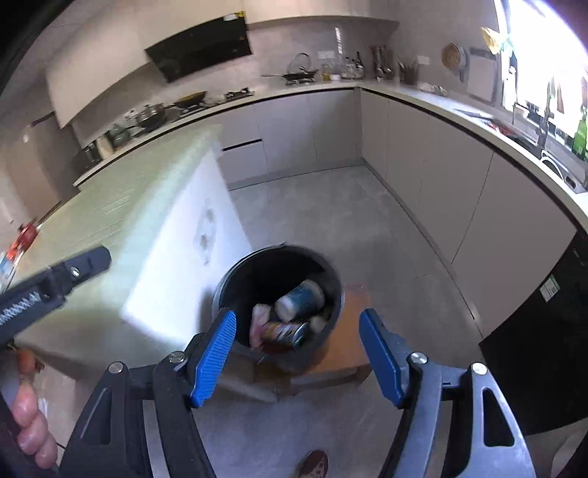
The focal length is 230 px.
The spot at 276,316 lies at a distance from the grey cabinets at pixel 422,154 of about 110.7 cm.
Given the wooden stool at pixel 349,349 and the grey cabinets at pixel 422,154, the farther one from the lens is the grey cabinets.
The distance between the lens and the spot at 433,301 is 98.1 cm.
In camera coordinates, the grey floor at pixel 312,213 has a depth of 159.3 cm.
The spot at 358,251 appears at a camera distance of 128.1 cm.
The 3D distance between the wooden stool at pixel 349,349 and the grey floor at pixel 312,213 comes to 119.4 cm.
